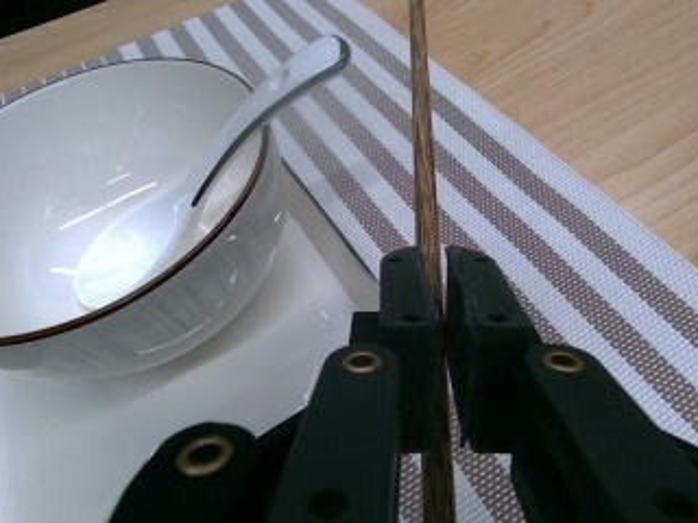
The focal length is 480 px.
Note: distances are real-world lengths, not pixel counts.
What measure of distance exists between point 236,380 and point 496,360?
0.119 meters

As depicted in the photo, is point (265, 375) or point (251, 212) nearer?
point (251, 212)

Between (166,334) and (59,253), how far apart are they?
7.9 centimetres

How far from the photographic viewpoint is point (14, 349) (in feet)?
0.382

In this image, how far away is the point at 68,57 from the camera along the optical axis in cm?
32.9

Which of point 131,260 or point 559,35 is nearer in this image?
point 131,260

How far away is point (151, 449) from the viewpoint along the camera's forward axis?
0.164 meters

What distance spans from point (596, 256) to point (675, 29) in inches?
6.63

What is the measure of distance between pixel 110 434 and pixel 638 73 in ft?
0.947

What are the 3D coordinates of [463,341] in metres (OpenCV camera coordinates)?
(0.021, 0.014, 0.083)

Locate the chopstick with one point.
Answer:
(424, 140)

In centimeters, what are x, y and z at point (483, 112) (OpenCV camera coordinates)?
(6.8, -7.6, 23.6)

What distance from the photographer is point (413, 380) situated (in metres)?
0.079

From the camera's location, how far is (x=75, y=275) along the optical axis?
0.598ft

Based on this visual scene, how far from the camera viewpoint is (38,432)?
0.175 meters

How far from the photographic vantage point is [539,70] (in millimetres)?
247

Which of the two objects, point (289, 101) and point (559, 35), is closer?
point (289, 101)

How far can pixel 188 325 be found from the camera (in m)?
0.135
